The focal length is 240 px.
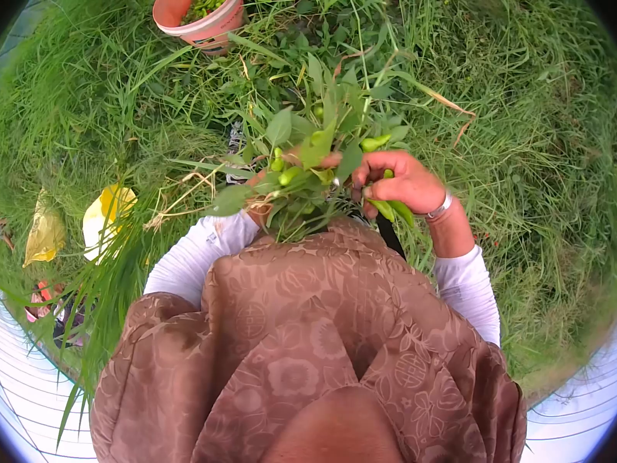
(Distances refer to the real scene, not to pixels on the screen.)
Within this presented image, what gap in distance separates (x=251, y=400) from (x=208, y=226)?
0.782ft

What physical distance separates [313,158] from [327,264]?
12.0 cm

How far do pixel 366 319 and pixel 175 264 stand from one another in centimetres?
24.5

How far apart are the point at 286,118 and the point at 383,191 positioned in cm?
13.5

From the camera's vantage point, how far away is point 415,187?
0.763ft

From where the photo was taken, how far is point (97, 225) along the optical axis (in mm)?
805

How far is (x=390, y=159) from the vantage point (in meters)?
0.248

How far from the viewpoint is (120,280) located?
0.495m

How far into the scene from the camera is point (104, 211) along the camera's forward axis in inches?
30.90

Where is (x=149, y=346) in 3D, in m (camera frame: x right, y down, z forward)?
(-0.101, 0.074, 0.113)

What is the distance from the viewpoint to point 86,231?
84.4cm

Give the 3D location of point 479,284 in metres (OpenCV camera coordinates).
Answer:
(0.225, 0.069, 0.246)

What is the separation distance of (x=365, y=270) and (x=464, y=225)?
0.164 m

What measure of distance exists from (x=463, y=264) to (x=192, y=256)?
1.121 ft

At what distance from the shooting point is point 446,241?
0.260 m

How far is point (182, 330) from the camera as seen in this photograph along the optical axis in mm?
125

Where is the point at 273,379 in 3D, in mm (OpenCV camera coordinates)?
(-19, 81, 111)

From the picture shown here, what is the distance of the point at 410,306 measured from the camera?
167 millimetres
